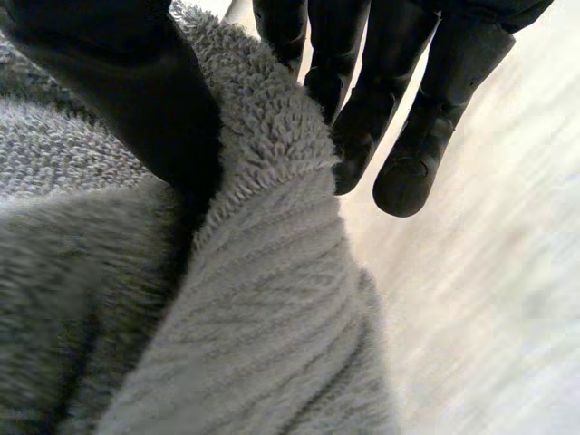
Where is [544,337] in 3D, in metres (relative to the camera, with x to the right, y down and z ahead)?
(0.315, 0.151, 0.433)

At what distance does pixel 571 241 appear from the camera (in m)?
0.44

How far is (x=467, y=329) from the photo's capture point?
0.47 m

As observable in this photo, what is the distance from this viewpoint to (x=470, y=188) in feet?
1.67

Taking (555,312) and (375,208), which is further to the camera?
(375,208)

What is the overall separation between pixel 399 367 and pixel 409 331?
53 millimetres

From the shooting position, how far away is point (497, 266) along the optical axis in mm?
473

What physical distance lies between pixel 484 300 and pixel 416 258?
0.10m

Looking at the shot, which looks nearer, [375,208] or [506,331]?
[506,331]

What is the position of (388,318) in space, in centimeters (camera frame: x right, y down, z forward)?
(14.9, 15.3, 52.2)

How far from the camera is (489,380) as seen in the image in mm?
449

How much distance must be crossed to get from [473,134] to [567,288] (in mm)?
238

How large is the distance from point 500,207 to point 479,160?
0.07 metres

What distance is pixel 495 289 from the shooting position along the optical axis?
0.47m

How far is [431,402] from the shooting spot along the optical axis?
0.47 meters

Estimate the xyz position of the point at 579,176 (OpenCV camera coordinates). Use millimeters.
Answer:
(374, -49, 452)

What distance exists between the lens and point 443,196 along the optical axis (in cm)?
52.4

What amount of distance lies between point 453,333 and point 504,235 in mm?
149

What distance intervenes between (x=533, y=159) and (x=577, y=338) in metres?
0.23

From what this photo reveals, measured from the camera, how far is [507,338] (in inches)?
17.72
